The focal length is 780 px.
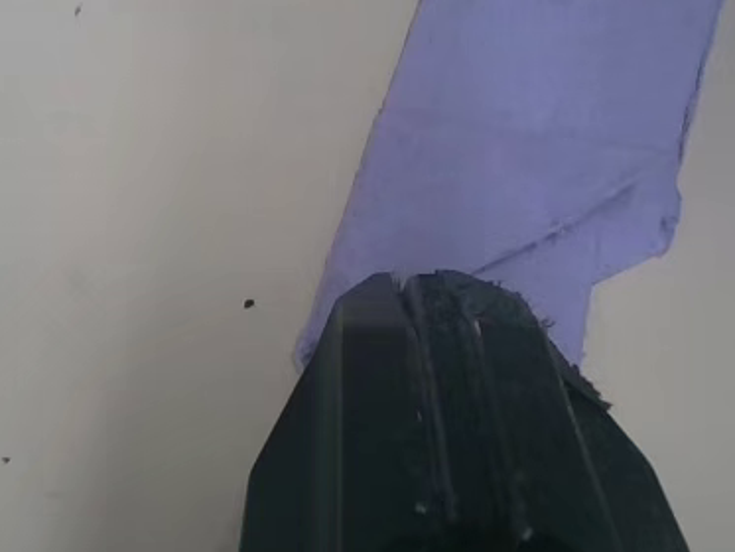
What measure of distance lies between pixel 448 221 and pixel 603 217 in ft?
0.067

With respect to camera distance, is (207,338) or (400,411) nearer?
(400,411)

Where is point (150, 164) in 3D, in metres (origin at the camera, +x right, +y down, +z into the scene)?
(-0.032, -0.017, 0.114)

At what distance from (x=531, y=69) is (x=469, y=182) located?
2.0 cm

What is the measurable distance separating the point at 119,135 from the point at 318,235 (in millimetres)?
35

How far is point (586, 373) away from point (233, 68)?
6.8cm

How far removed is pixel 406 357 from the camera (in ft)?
0.224

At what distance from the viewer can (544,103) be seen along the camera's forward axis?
10.8 cm

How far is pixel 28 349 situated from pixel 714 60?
10.7cm

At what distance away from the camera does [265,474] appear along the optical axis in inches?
2.70

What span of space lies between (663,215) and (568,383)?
0.140 feet

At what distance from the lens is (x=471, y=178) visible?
105 millimetres

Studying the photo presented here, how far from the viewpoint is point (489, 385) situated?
6.5 cm

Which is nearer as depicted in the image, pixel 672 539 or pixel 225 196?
pixel 672 539

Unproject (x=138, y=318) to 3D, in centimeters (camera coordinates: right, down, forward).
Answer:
(-3.1, 0.6, 10.6)

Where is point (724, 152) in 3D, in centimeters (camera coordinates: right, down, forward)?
(5.1, -1.8, 11.0)

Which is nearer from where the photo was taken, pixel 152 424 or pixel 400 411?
pixel 400 411

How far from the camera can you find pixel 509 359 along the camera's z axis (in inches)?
2.69

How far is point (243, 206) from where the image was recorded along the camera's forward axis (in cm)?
11.1

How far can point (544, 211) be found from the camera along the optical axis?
4.04 inches

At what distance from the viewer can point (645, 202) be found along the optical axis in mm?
103
